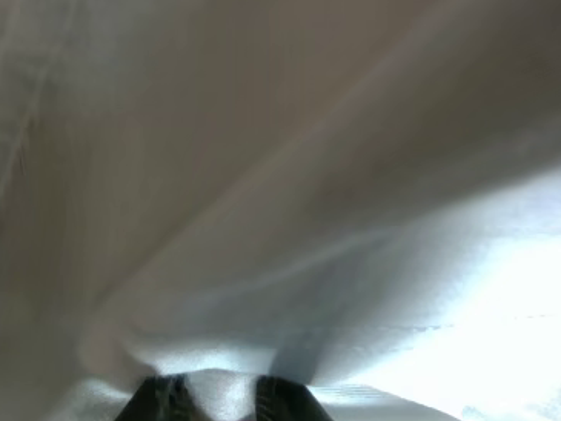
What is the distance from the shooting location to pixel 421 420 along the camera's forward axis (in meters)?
0.112

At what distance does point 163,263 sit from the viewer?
80 mm

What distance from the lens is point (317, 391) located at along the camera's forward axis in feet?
0.322

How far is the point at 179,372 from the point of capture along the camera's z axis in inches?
3.52
